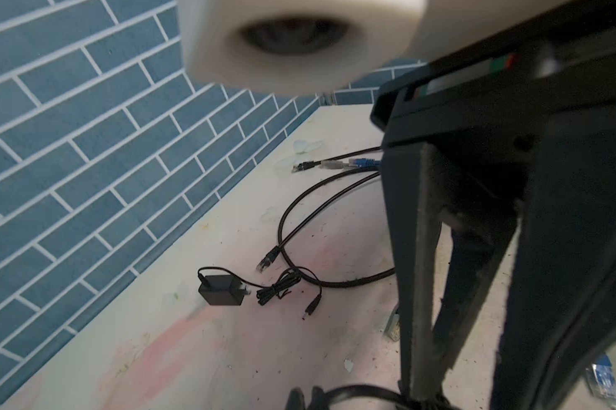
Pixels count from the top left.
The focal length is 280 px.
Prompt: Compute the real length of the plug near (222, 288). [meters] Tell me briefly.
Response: Roughly 0.063 m at its longest.

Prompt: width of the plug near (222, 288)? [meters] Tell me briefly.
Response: It's about 0.040 m across.

